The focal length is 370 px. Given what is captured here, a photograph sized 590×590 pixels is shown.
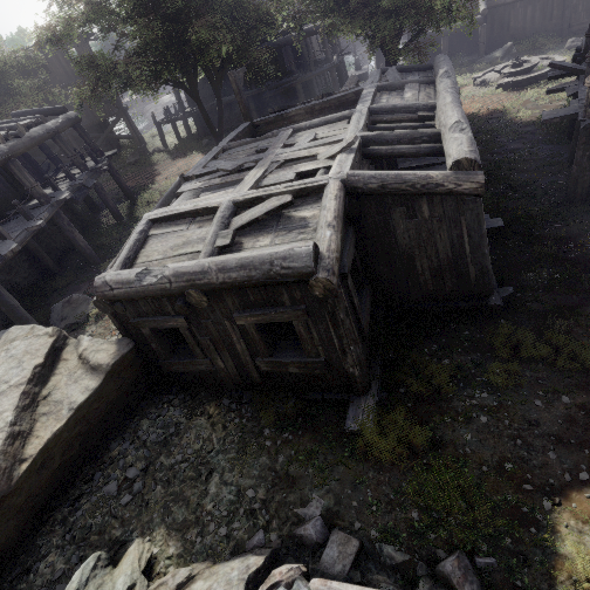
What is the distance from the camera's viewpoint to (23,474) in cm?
576

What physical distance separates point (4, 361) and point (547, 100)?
21458mm

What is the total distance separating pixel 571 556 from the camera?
14.9 ft

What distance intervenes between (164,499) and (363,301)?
16.1 feet

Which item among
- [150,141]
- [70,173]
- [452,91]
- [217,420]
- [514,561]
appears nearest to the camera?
[514,561]

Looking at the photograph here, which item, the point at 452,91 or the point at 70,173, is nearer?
the point at 452,91

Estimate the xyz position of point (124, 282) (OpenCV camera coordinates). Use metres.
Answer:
(-3.11, -0.24, 6.72)

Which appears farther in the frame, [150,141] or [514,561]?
[150,141]

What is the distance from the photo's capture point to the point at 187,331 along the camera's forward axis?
707 centimetres

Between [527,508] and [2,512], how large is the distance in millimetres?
7369

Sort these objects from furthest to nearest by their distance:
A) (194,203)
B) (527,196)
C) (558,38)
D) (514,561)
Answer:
1. (558,38)
2. (527,196)
3. (194,203)
4. (514,561)

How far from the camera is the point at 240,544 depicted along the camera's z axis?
218 inches

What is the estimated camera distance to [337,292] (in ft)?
18.8

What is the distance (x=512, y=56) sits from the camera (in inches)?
927

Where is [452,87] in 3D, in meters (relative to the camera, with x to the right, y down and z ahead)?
(4.07, -5.41, 9.66)

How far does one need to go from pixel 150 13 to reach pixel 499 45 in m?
23.6

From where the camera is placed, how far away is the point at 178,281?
625 centimetres

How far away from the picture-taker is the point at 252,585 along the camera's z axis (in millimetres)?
4792

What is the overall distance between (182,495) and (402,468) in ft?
12.0

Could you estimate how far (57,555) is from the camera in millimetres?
6066

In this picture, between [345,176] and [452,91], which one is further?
[452,91]

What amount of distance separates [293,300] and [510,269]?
574 cm

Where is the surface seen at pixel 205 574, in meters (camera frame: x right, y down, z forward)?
(-1.24, 3.82, 5.24)
